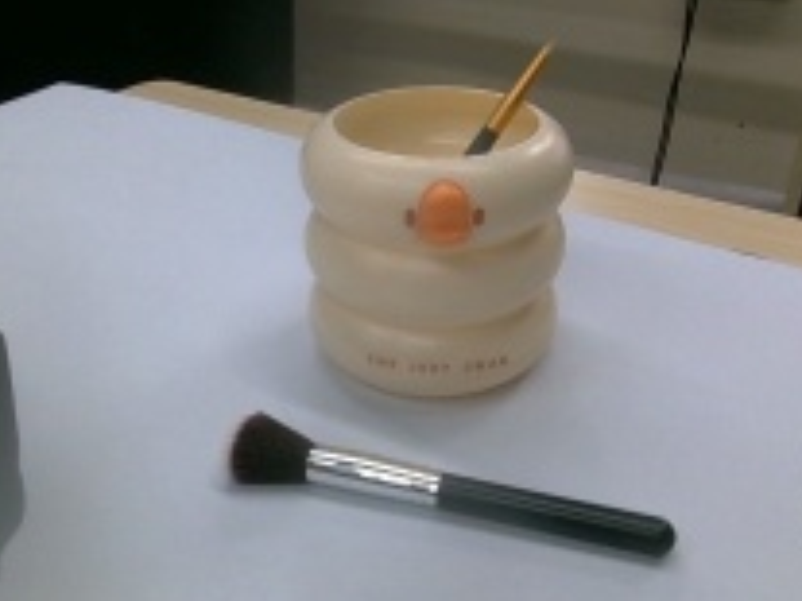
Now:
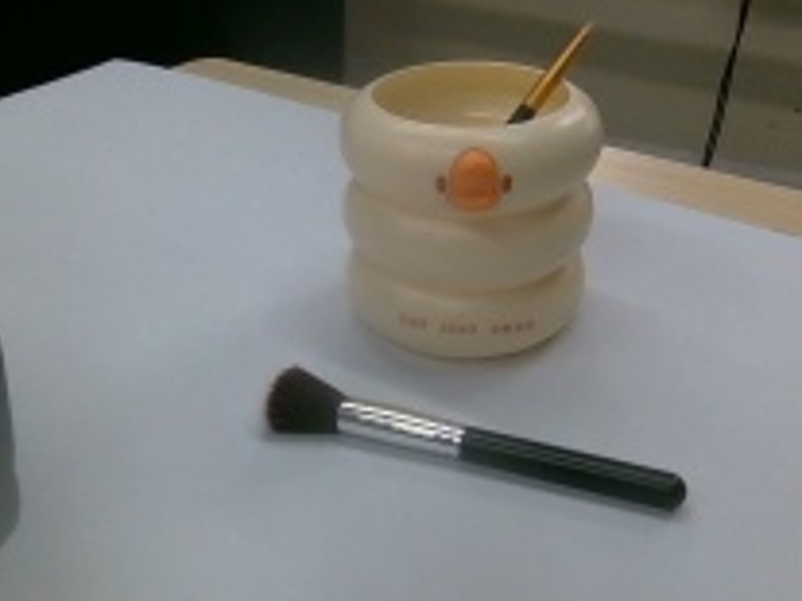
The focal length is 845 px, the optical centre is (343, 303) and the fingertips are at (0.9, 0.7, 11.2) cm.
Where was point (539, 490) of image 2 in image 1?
[522, 539]
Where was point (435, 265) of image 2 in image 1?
[404, 302]
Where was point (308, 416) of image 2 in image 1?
[274, 467]
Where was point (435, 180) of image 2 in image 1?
[404, 213]
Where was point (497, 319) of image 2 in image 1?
[470, 357]
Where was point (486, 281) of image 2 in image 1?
[457, 317]
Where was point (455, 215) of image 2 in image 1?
[424, 249]
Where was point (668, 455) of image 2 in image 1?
[651, 497]
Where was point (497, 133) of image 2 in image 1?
[467, 164]
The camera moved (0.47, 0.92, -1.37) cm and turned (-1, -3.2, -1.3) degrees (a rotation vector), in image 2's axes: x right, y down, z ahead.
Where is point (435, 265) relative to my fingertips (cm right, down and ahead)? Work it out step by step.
Match in image 1: (404, 302)
Lens distortion: small
Corrected for the turn = (404, 302) rotated by (1, 3.2, 1.3) degrees = (452, 289)
Parallax in y = 289 - 265 = 24 px
Pixels from centre = 289 - 303 = -14 px
Depth = (focal length * move down - pixels from centre * move ahead) / parallax = (845 * 0.92 - (-14) * (-1.37)) / 24 = (777.4 - 19.18) / 24 = 758.22 / 24 = 31.6 cm
Right of the camera = (x - centre x) * depth / focal length = (435 - 343) * 31.6 / 845 = 3.4 cm
Down from the camera = (y - centre y) * depth / focal length = (265 - 303) * 31.6 / 845 = -1.4 cm
Offset = (right, down, depth) - fingertips = (3.4, -1.4, 31.6) - (0.9, 0.7, 11.2) = (2.5, -2.1, 20.4) cm
Would the fingertips close on that exact spot? no
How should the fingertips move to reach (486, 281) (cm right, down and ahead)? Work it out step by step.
Match in image 1: (457, 317)
Lens distortion: small
Corrected for the turn = (457, 317) rotated by (1, 3.2, 1.3) degrees = (505, 305)
Parallax in y = 305 - 281 = 24 px
Pixels from centre = 305 - 303 = 2 px
Depth = (focal length * move down - pixels from centre * move ahead) / parallax = (845 * 0.92 - 2 * (-1.37)) / 24 = (777.4 - (-2.74)) / 24 = 780.14 / 24 = 32.5 cm
Right of the camera = (x - centre x) * depth / focal length = (486 - 343) * 32.5 / 845 = 5.5 cm
Down from the camera = (y - centre y) * depth / focal length = (281 - 303) * 32.5 / 845 = -0.8 cm
Offset = (right, down, depth) - fingertips = (5.5, -0.8, 32.5) - (0.9, 0.7, 11.2) = (4.6, -1.5, 21.3) cm
Would the fingertips close on that exact spot? no
